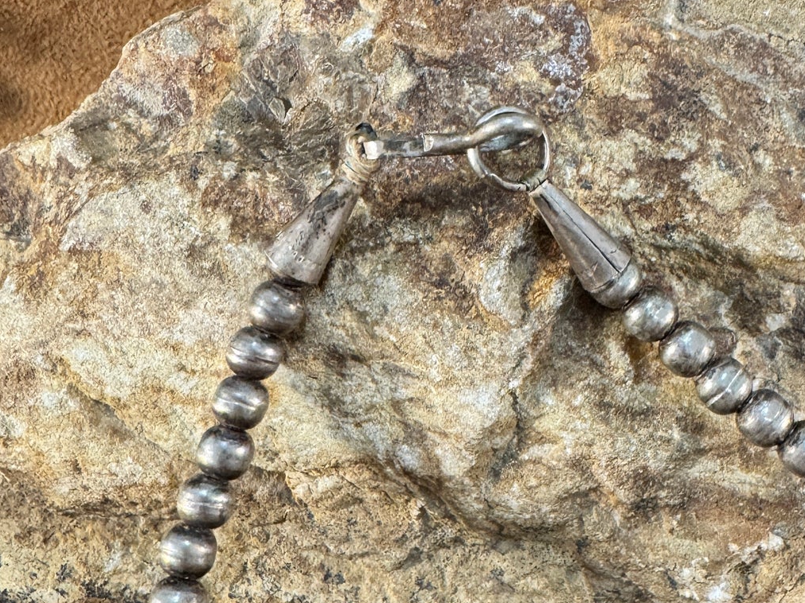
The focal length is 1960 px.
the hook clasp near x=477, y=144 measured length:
0.023 meters
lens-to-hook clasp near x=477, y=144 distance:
0.245 meters
